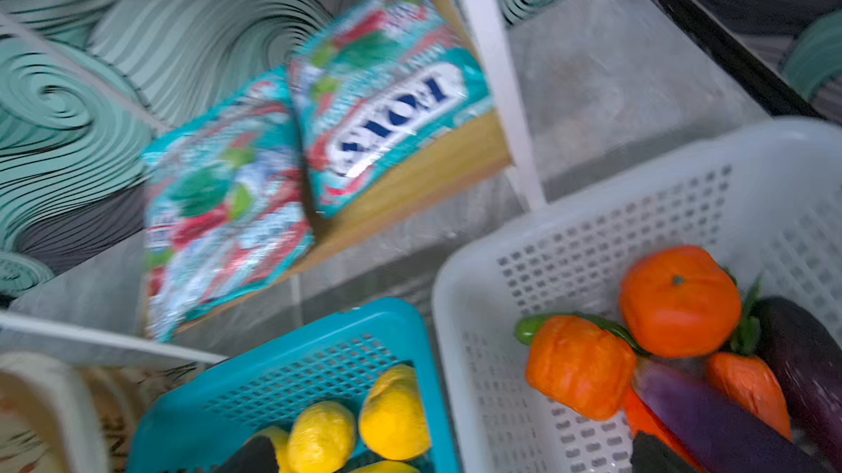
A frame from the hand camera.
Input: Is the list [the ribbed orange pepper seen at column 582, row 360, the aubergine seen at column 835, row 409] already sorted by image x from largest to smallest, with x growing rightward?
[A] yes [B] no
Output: [B]
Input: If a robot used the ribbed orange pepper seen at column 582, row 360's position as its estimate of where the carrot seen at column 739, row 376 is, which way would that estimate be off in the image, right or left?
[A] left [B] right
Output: [A]
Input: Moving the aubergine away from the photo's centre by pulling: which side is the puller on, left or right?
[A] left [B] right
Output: [B]
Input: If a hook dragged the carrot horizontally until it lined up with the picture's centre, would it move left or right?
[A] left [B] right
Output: [A]
